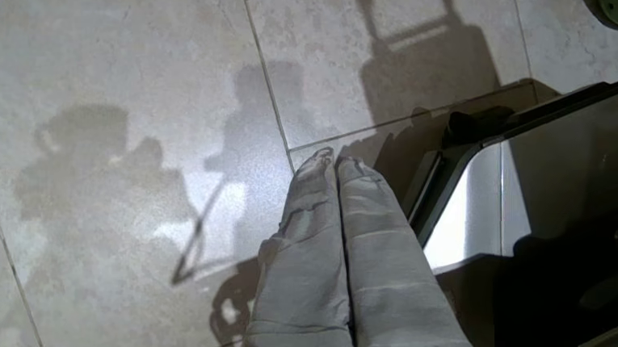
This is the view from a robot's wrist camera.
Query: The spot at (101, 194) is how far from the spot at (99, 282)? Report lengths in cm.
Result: About 10.6 centimeters apart.
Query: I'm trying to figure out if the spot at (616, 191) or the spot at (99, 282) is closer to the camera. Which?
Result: It looks like the spot at (616, 191) is nearer.
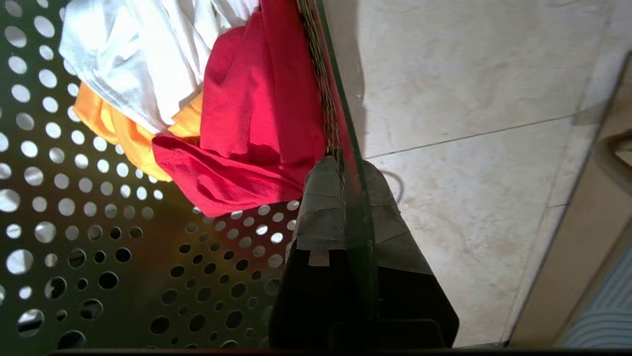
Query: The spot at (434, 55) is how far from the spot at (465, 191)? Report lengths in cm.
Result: About 25.6 centimeters apart.
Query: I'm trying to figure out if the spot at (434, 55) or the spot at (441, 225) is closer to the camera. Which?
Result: It looks like the spot at (434, 55) is nearer.
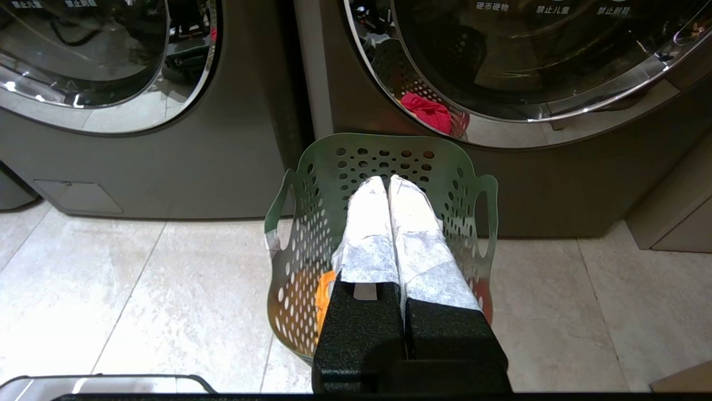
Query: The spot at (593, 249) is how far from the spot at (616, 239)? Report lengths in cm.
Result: About 7.2 centimeters apart.
